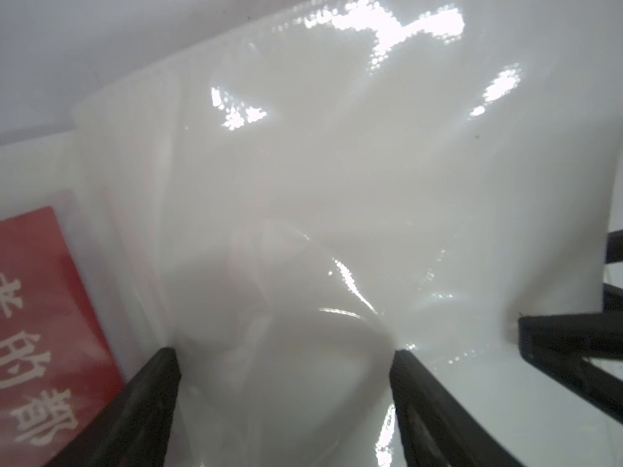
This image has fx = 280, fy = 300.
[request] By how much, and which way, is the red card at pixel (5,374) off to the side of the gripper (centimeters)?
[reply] 8.6 left
